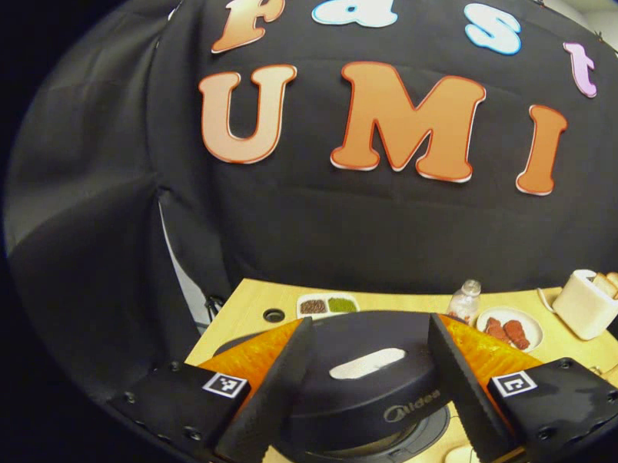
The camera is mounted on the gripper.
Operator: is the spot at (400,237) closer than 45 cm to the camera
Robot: No
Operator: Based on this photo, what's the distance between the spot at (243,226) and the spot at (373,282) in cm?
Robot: Approx. 44 cm
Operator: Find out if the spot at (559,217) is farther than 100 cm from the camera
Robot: No
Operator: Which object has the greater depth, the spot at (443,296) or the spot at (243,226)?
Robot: The spot at (243,226)
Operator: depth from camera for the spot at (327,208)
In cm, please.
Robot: Approx. 63 cm
